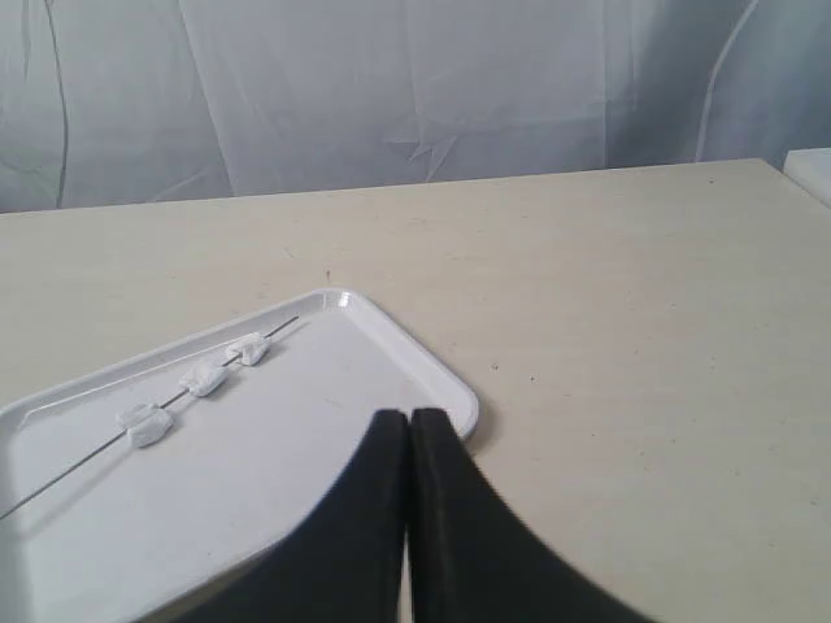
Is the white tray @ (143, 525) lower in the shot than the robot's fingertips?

Yes.

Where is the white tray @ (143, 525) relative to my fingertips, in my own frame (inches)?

My fingers reach the white tray once I move 5.4 inches to the left, 6.3 inches down and 6.7 inches forward.

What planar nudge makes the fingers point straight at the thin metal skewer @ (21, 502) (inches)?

To point right at the thin metal skewer @ (21, 502), I need to shift 8.3 inches to the left and 6.4 inches down.

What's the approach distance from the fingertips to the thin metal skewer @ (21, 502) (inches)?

The forward distance from the fingertips along the gripper's axis to the thin metal skewer @ (21, 502) is 7.4 inches.

